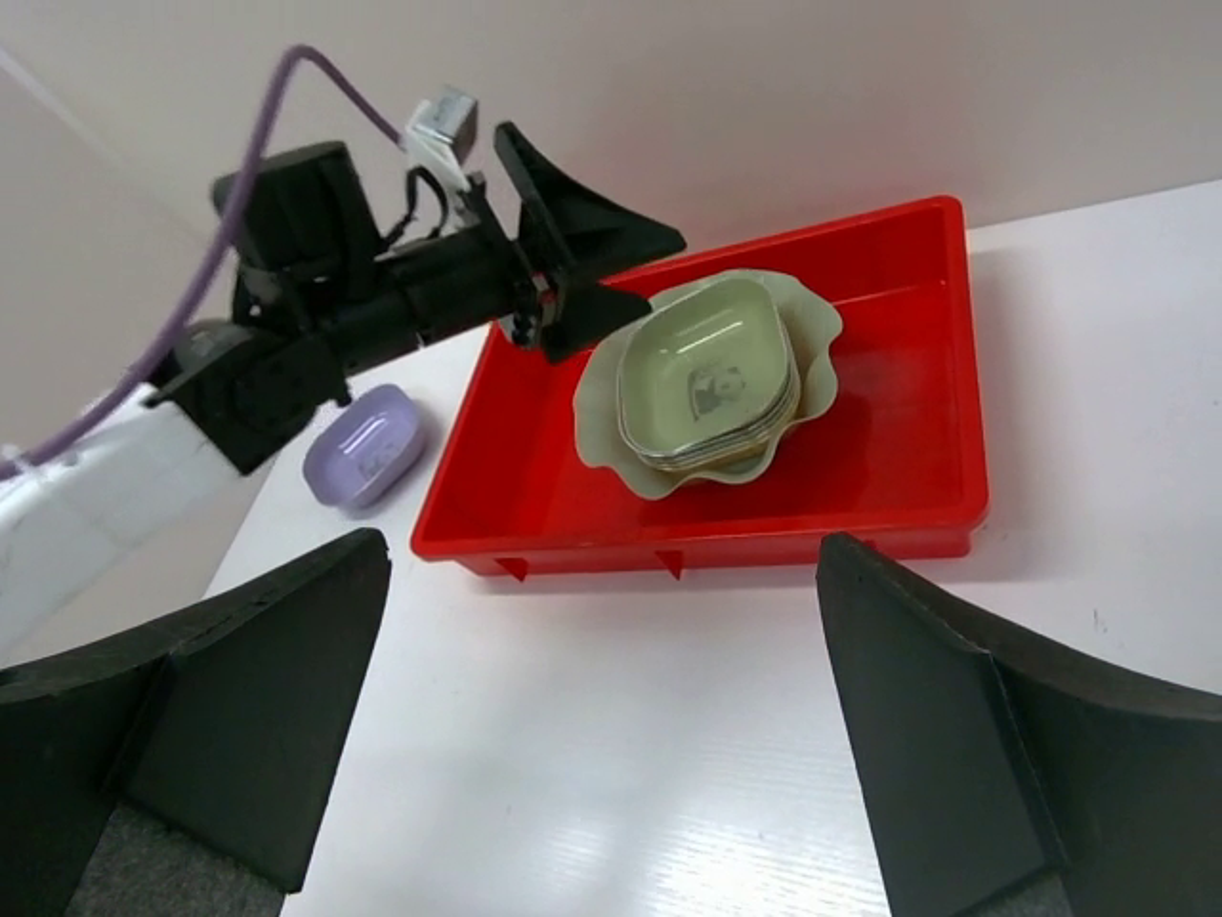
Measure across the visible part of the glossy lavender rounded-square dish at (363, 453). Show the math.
True span ≈ 14.9 cm
Opposite edges: (316, 498), (414, 401)
Span in pixels = √((414 − 316)² + (498 − 401)²) = 138 px
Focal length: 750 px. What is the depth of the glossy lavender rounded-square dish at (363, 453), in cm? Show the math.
Distance from the camera = focal length × true span ÷ span in pixels = 750 × 14.9 ÷ 138 = 81.0 cm
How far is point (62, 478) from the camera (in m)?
0.320
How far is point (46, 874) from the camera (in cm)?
6.7
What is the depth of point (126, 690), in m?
0.074
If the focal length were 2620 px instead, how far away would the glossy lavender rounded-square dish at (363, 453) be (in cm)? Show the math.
Distance from the camera = focal length × true span ÷ span in pixels = 2620 × 14.9 ÷ 138 = 282.9 cm
